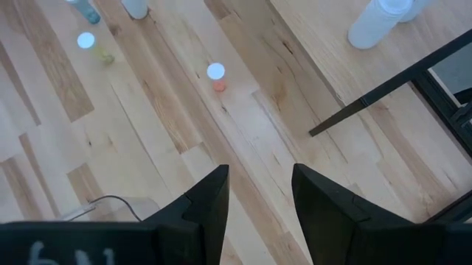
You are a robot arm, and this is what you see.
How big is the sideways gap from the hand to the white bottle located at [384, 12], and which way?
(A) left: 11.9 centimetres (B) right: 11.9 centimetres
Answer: (B) right: 11.9 centimetres
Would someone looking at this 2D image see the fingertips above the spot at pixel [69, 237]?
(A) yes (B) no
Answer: (A) yes
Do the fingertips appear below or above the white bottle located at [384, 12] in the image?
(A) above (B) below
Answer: (B) below
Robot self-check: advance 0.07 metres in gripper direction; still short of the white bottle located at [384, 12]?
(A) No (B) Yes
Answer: (B) Yes
